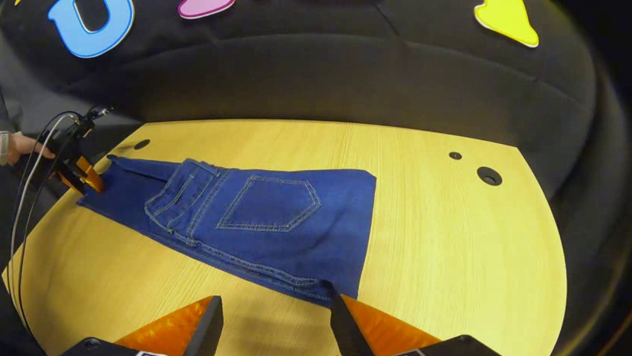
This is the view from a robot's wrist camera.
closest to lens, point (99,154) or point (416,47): Point (416,47)
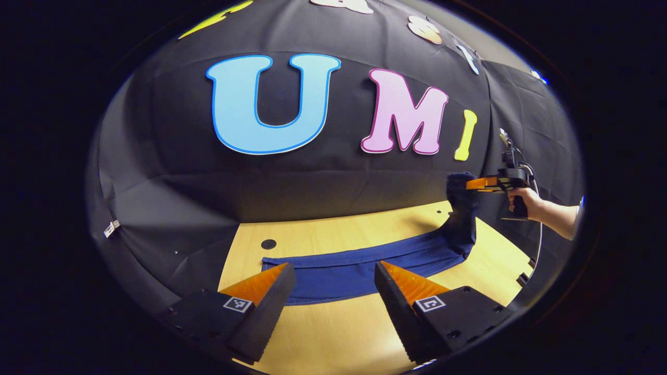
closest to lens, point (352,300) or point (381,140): Point (352,300)
